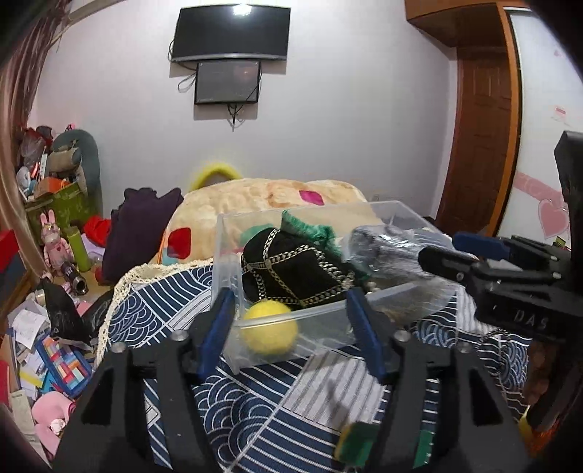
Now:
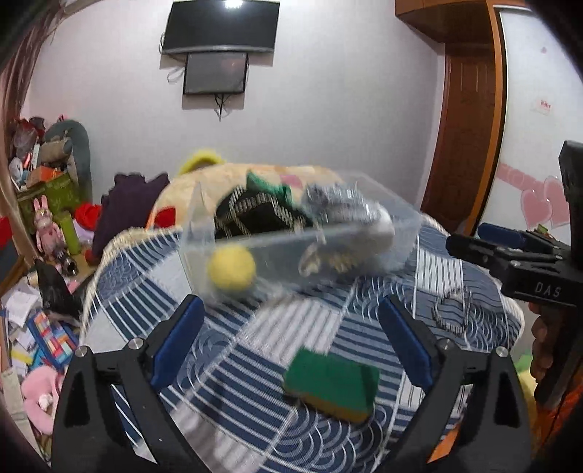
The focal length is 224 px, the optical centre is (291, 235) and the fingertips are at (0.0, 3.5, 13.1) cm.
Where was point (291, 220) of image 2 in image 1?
[339, 276]
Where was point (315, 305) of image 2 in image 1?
[361, 364]
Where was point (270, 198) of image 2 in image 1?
[312, 245]
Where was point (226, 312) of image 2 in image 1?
[266, 376]
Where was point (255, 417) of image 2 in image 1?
out of view
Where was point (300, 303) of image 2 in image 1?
[346, 363]
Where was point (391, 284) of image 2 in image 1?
[433, 329]
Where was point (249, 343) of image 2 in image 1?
[292, 410]
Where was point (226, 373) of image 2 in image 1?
[270, 442]
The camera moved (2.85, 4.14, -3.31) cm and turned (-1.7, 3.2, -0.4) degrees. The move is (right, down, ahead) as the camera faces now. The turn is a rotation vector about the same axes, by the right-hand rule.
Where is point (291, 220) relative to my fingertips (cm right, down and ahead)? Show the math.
Same point in image 1: (339, 276)
Lens distortion: small
Without the rotation = (339, 276) rotated by (1.7, -3.2, 0.4) degrees = (326, 269)
Shift in y = 269 - 220 = 49 px
Pixels from centre = 269 - 235 = 34 px
Depth = (focal length * move down - pixels from centre * move ahead) / shift = (224 * 4.14 - 34 * (-3.31)) / 49 = (927.36 - (-112.54)) / 49 = 1039.9 / 49 = 21.2 cm
Right of the camera = (x - centre x) * depth / focal length = (291 - 291) * 21.2 / 224 = 0.0 cm
Down from the camera = (y - centre y) * depth / focal length = (220 - 235) * 21.2 / 224 = -1.4 cm
From the fingertips = (right, down, depth) - fingertips = (0.0, -1.4, 21.2) - (0.0, 3.5, 13.1) = (0.0, -4.9, 8.1) cm
Between the fingers? no
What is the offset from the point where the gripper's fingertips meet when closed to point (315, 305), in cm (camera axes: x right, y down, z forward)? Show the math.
Same point in image 1: (361, 364)
Lens distortion: too large to triangulate
Estimated depth ≈ 21.1 cm
Right of the camera ≈ 2.4 cm
Down from the camera ≈ 6.9 cm
From the fingertips = (right, down, depth) - fingertips = (2.4, 6.9, 21.1) - (0.0, 3.5, 13.1) = (2.4, 3.4, 8.0) cm
Between the fingers? no
